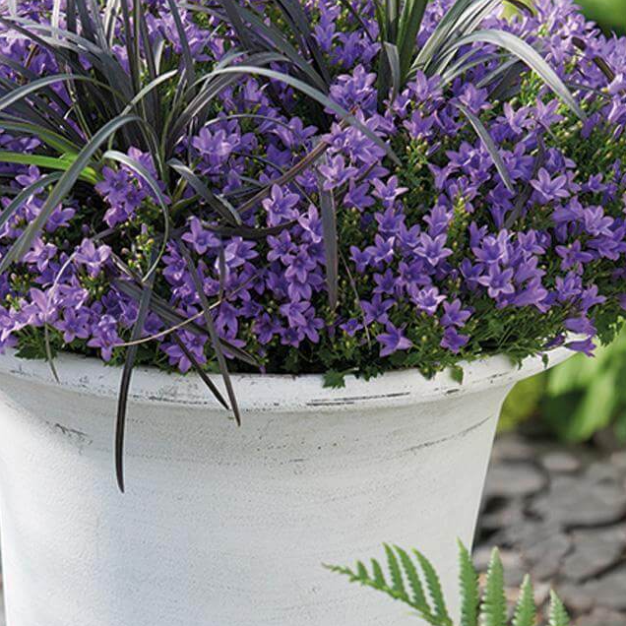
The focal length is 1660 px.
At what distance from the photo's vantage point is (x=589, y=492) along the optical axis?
326 centimetres

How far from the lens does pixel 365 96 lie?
3.92ft

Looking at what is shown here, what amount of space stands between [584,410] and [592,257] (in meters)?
1.88

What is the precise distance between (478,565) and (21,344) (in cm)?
192

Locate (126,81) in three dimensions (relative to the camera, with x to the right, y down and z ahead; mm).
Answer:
(-130, -161, 1166)

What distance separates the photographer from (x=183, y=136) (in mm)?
1158

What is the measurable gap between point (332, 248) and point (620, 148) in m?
0.30

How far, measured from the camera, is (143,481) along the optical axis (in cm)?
121

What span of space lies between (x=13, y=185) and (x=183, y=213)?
0.13 metres

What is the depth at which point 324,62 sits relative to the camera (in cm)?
124

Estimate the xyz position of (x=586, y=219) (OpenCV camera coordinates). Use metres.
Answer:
(0.19, -0.07, 1.18)

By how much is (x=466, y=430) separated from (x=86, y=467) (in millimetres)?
297

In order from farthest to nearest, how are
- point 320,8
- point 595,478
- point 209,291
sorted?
point 595,478, point 320,8, point 209,291

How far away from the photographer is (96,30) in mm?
1199

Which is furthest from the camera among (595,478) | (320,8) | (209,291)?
(595,478)

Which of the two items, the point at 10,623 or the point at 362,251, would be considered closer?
the point at 362,251

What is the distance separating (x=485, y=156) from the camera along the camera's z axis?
46.3 inches

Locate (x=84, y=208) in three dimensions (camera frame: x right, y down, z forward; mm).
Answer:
(-163, -75, 1189)

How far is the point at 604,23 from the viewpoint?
316 centimetres

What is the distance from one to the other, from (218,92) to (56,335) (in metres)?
0.20

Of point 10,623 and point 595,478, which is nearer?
point 10,623

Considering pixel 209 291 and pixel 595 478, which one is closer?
pixel 209 291

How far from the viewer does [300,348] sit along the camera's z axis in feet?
3.82
